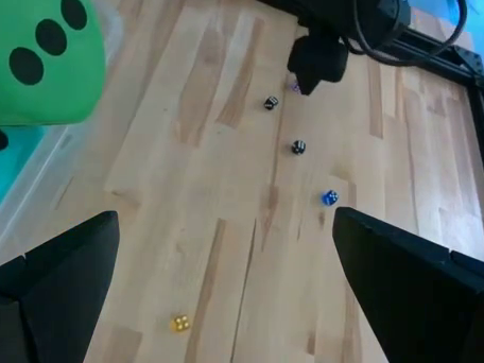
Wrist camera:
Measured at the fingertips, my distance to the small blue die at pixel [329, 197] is 364 millimeters.
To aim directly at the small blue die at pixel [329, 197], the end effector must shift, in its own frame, down.
